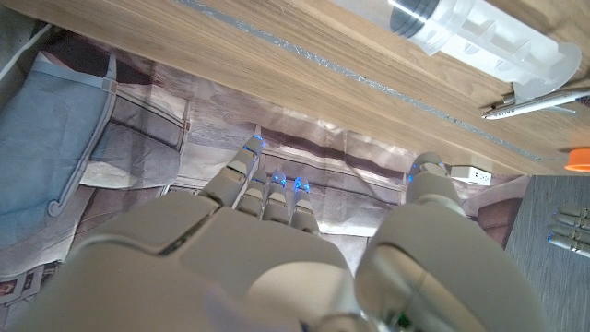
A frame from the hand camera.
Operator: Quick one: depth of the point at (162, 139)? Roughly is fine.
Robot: Close to 51 cm.
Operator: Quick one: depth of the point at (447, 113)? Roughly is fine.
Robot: Close to 46 cm.
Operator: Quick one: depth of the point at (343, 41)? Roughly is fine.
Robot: Close to 30 cm.
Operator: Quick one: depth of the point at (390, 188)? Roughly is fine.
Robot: Close to 78 cm.
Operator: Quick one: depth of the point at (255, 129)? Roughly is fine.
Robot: Close to 55 cm.
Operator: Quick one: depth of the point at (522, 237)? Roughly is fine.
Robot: Close to 167 cm.
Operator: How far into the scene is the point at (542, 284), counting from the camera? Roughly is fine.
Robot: 163 cm, roughly.
